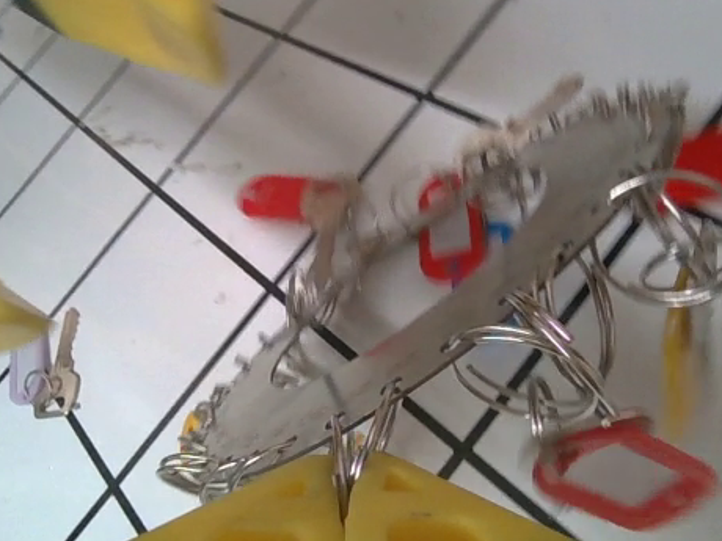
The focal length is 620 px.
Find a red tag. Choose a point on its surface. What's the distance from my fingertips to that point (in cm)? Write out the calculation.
Where the fingertips would meet: at (344, 490), depth ≈ 9.3 cm
Red tag: at (696, 482), depth ≈ 15.7 cm
Ahead = object depth − fingertip depth = 15.7 − 9.3 = 6.4 cm
Right of the fingertips ≈ 9.1 cm
Down from the fingertips ≈ 2.2 cm
Total distance = √(ahead² + right² + down²) = √(6.4² + 9.1² + 2.2²) = 11.3 cm
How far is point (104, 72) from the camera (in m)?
0.379
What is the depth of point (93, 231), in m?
0.318
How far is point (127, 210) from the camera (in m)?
0.312
